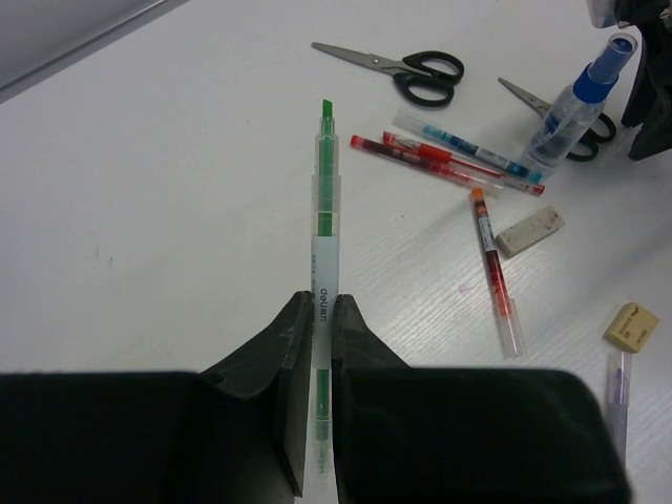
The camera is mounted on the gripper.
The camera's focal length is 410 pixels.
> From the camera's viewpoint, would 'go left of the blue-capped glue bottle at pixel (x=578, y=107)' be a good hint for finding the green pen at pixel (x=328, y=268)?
yes
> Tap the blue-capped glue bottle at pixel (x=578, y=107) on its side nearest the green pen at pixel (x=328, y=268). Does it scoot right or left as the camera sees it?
right
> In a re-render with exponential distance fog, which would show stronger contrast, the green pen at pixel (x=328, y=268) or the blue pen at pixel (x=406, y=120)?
the green pen
